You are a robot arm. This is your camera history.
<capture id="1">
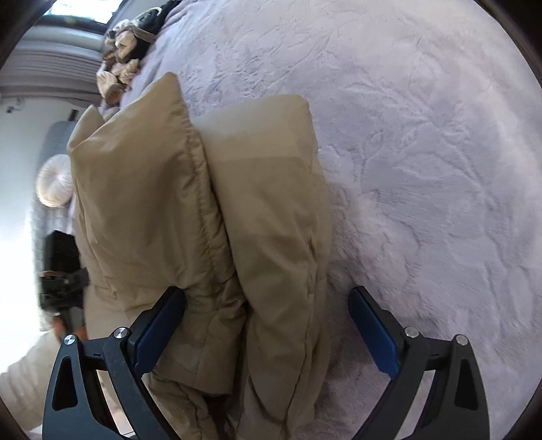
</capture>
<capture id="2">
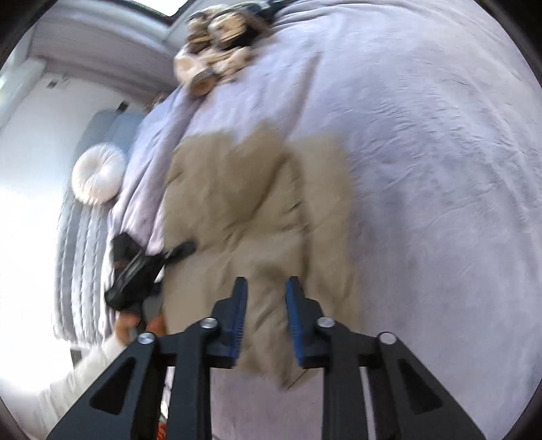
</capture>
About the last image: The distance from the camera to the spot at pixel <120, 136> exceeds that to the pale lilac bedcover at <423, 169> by 939 mm.
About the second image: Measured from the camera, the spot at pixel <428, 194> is 153 mm away.
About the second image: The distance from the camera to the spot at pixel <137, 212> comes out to 696 mm.
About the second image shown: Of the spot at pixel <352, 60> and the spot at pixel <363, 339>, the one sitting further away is the spot at pixel <352, 60>.
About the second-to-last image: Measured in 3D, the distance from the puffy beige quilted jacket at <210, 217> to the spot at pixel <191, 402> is 115 mm.
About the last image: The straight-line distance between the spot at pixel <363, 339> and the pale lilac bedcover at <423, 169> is 174 mm.
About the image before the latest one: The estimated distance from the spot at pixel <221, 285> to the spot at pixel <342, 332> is 86 mm.
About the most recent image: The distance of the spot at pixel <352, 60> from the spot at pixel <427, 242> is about 326 mm.
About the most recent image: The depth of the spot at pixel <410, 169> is 163 mm.
